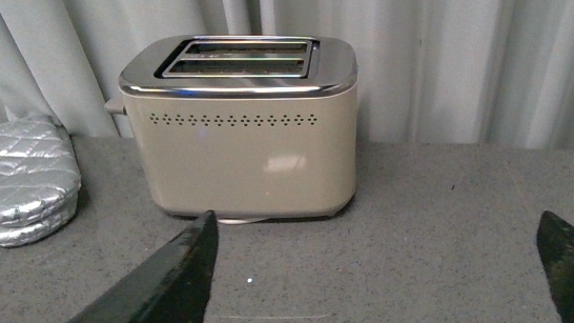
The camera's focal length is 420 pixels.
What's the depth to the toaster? 16.4 in
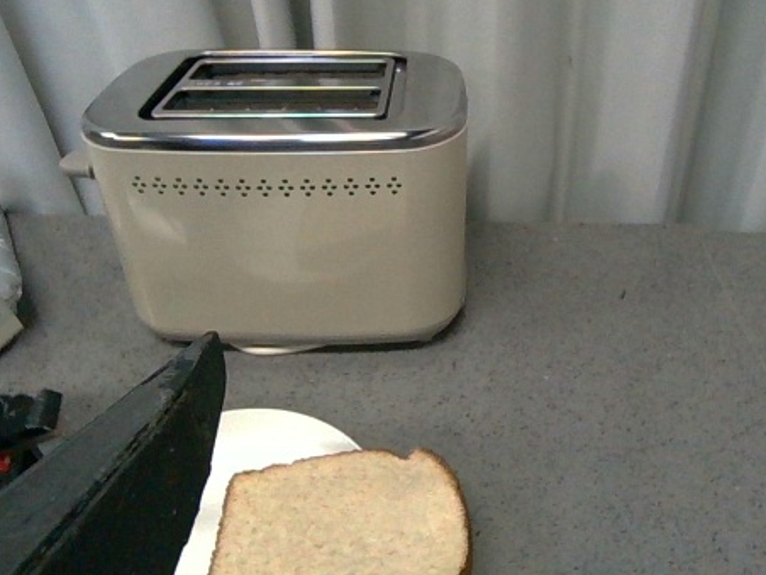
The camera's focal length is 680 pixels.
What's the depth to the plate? 16.6 in
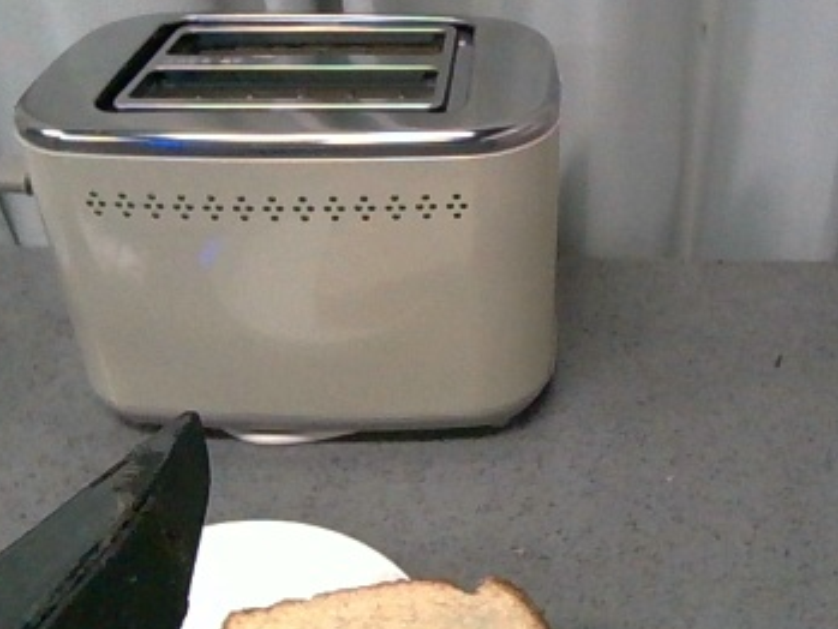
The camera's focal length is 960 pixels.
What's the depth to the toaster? 16.5 in
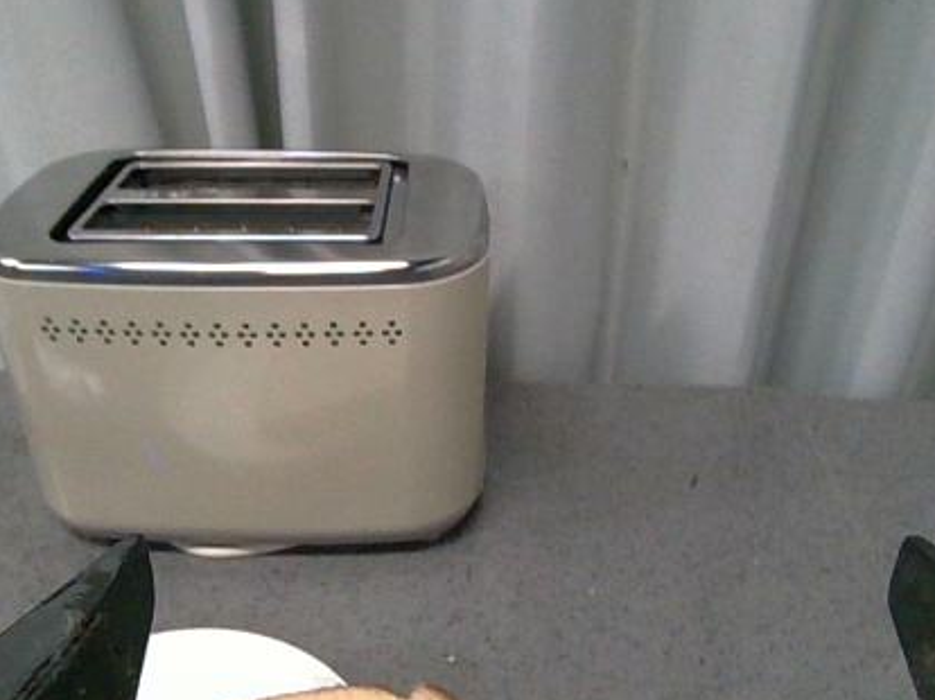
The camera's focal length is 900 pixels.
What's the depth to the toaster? 16.5 in
